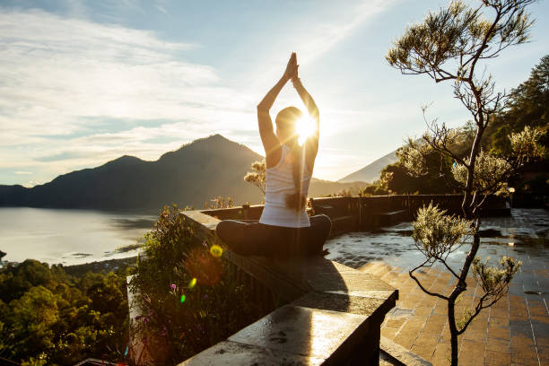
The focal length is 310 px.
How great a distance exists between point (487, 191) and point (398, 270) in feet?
11.0

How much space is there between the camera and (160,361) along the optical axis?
2361 mm

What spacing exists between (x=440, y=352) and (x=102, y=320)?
946 inches

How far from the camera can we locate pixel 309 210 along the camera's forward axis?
7.69 meters

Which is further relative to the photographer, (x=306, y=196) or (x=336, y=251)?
(x=336, y=251)

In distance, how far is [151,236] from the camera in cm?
558

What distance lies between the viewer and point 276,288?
2.22m

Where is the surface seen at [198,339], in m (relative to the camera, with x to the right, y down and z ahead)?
(-0.55, 1.13, 2.26)

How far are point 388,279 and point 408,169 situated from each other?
2.46 meters

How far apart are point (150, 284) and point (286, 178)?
2.63m

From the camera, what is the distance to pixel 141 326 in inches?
104

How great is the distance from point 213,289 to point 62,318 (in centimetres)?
3451

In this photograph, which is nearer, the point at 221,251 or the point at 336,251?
the point at 221,251

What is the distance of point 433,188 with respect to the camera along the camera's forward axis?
27766 millimetres

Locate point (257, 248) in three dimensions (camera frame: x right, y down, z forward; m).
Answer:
(-0.13, 0.48, 2.28)

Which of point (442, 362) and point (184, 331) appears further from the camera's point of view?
point (442, 362)

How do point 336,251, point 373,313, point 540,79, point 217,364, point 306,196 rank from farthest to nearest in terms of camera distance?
point 540,79, point 336,251, point 306,196, point 373,313, point 217,364

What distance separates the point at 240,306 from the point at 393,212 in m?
12.5

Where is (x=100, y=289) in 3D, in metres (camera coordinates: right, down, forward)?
(-17.27, 10.58, 31.20)

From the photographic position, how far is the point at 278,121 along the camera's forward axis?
2.29 m

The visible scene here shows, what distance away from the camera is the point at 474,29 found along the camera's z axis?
10.4 ft

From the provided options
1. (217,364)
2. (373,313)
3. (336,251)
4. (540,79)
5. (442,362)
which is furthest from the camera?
(540,79)

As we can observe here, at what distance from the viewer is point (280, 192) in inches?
88.4
